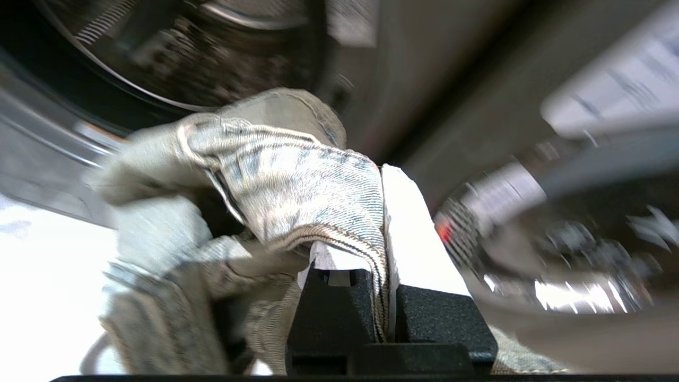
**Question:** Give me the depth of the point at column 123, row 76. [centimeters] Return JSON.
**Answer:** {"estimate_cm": 58.0}

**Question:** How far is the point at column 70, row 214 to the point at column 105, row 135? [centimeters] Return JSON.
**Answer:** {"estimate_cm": 35.1}

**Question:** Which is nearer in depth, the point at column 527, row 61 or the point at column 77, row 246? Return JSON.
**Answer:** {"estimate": "point at column 527, row 61"}

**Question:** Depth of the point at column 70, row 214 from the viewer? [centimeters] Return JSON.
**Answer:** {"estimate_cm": 79.6}

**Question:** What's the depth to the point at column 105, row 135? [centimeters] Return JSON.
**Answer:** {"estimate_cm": 57.6}

